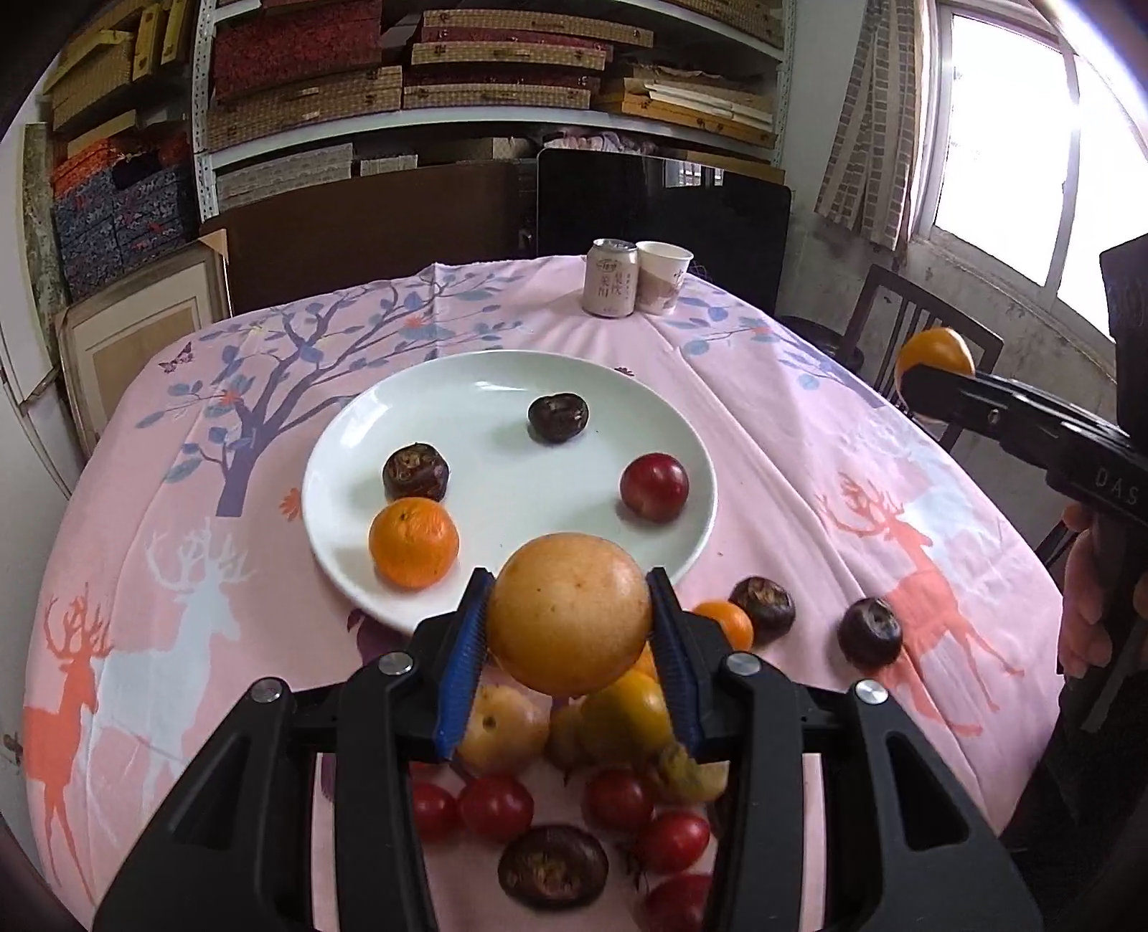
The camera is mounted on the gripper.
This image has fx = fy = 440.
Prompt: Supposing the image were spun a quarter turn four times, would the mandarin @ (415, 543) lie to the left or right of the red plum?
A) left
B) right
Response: A

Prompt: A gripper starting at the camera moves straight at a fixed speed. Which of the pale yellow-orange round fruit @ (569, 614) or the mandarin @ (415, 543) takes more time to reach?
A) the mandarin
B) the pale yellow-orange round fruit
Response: A

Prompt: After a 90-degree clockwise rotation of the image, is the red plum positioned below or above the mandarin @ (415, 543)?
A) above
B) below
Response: B

